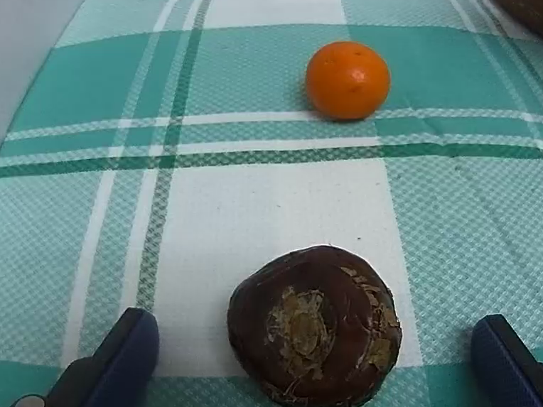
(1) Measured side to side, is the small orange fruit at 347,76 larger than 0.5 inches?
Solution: yes
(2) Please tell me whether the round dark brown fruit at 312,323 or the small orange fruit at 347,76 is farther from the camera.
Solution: small orange fruit
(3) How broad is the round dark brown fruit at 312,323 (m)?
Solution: 0.038
